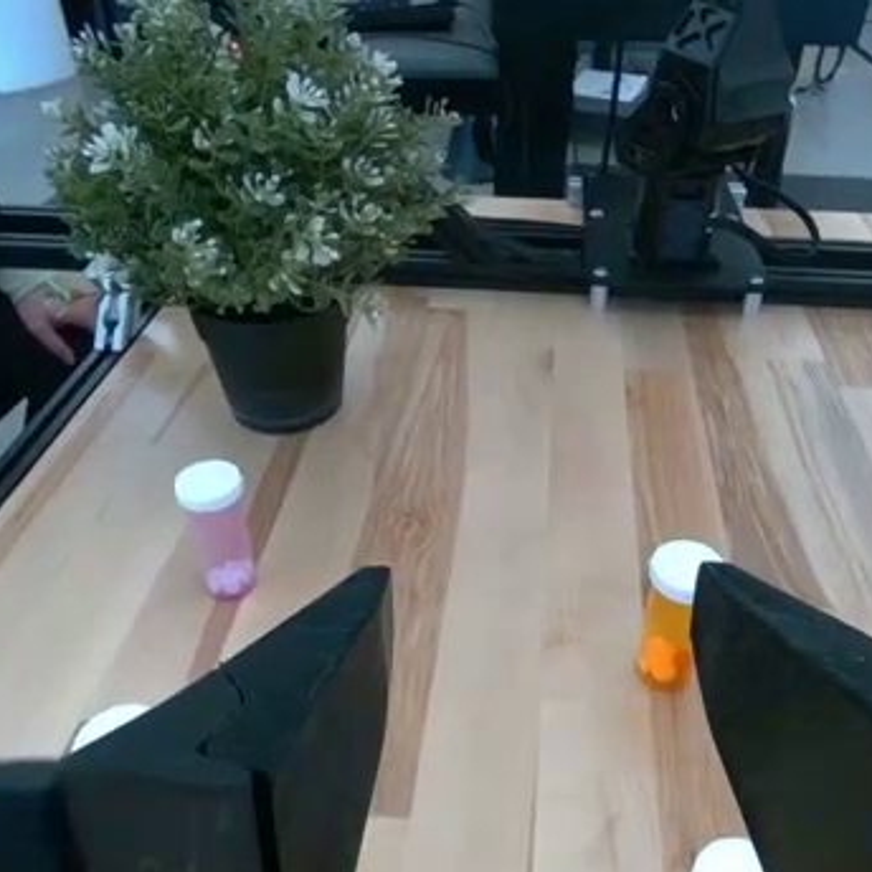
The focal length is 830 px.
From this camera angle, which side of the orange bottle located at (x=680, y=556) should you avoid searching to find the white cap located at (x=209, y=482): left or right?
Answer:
right
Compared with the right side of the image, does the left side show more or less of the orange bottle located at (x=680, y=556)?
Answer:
less
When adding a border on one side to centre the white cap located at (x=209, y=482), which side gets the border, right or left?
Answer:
left
